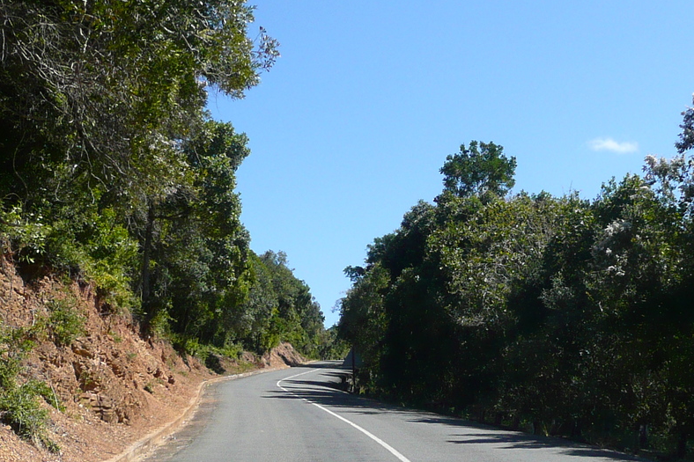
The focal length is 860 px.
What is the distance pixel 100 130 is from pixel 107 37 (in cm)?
153

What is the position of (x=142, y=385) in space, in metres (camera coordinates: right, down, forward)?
(-5.87, 4.50, 25.54)

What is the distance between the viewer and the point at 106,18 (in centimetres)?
1235

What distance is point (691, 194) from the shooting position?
823 inches

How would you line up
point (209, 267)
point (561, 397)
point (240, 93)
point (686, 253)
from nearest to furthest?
point (240, 93)
point (686, 253)
point (561, 397)
point (209, 267)

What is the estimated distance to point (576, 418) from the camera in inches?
987

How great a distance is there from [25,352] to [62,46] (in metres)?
5.07

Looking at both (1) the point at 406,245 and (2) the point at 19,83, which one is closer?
(2) the point at 19,83

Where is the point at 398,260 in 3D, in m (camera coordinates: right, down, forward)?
(3.31, 1.86, 54.05)

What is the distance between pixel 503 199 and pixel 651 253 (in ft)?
77.4

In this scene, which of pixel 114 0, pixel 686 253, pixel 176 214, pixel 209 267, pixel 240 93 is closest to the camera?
pixel 114 0

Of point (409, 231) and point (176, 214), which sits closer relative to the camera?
point (176, 214)

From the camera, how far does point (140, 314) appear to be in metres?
37.8

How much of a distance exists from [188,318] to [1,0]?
46.3 m

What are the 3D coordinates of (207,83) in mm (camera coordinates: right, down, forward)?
(-2382, -2555, 15344)

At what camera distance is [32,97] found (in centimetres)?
1305

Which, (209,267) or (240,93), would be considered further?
(209,267)

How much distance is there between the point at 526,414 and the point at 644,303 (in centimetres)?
1066

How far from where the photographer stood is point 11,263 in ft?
53.7

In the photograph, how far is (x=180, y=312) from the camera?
55.6 meters

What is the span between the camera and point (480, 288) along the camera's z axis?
3605 cm

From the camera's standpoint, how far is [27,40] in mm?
12221

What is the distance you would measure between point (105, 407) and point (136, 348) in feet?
39.3
